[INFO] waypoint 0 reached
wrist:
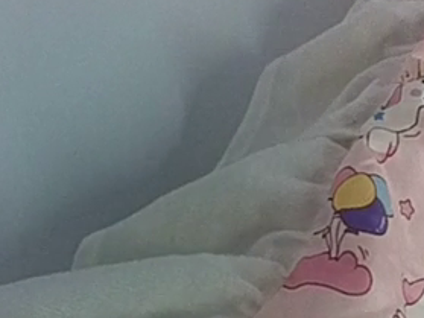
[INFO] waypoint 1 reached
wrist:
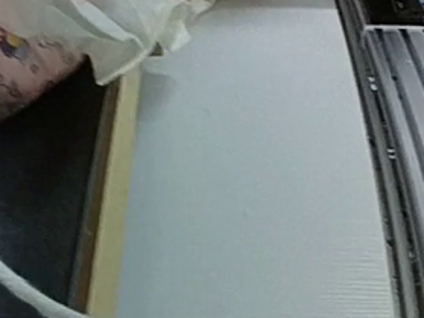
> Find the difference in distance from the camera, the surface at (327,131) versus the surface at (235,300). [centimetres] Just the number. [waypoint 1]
11.3
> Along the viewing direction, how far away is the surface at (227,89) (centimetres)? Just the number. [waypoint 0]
33.0
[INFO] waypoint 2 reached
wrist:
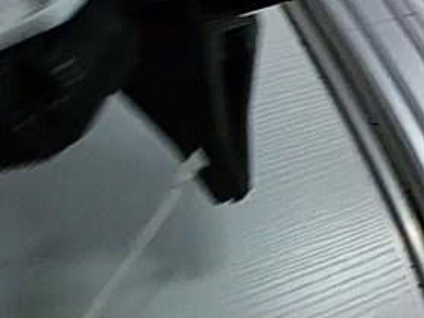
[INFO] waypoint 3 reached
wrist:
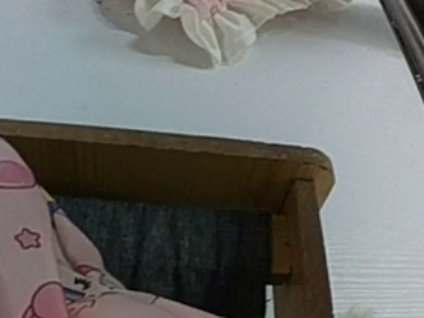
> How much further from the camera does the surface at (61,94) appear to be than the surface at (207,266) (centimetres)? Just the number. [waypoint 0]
15.9
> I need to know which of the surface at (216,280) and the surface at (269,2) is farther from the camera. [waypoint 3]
surface at (269,2)
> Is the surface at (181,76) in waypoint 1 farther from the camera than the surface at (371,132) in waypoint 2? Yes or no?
Yes.
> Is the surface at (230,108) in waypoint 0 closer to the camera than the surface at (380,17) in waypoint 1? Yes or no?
Yes.
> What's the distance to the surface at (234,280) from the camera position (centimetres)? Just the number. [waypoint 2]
27.6
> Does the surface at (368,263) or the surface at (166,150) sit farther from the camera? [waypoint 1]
surface at (166,150)
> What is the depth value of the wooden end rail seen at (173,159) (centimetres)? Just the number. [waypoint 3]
21.9
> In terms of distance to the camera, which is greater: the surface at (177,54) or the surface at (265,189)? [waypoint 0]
surface at (177,54)
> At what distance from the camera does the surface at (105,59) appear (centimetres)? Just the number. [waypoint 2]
13.2
